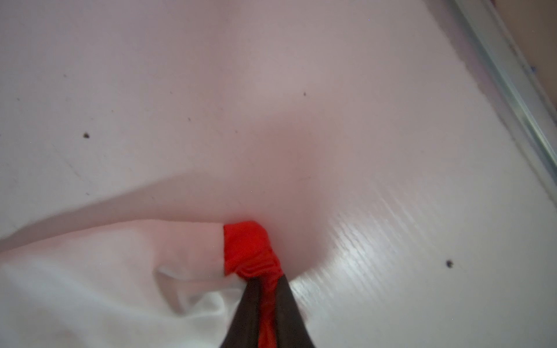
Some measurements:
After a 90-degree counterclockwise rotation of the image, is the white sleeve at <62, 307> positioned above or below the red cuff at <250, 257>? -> Below.
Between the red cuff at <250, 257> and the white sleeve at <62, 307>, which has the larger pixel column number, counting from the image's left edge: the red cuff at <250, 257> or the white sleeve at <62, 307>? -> The red cuff.
